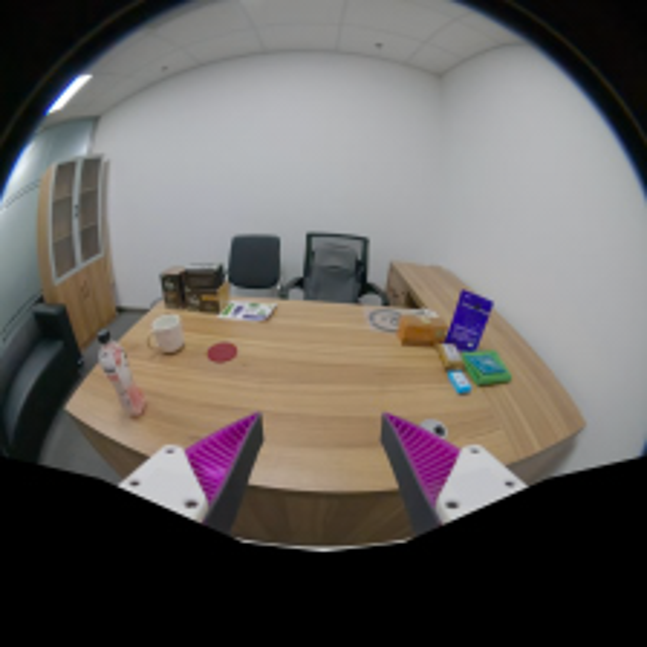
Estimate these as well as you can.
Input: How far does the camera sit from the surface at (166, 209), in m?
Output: The surface at (166, 209) sits about 1.763 metres away.
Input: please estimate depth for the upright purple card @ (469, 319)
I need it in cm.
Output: It's 72.8 centimetres away.
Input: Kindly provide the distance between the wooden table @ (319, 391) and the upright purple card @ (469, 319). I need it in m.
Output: The distance is about 0.536 metres.
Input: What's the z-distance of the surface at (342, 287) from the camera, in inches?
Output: Somewhere near 60.9 inches.
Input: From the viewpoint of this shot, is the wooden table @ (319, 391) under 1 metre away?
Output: Yep.
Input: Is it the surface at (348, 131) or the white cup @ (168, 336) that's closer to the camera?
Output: Should be the white cup @ (168, 336).
